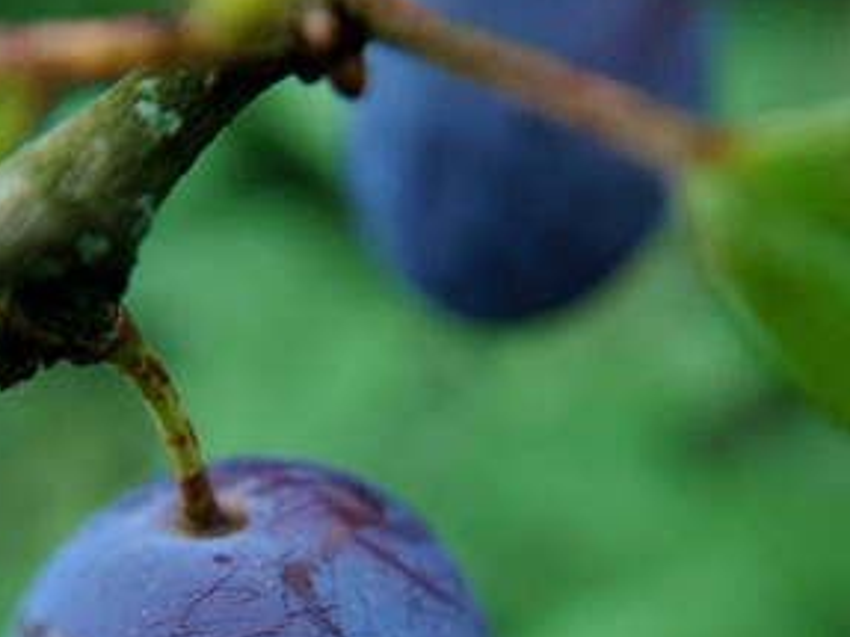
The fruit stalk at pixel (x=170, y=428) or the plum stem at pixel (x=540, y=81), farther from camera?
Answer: The fruit stalk is farther.
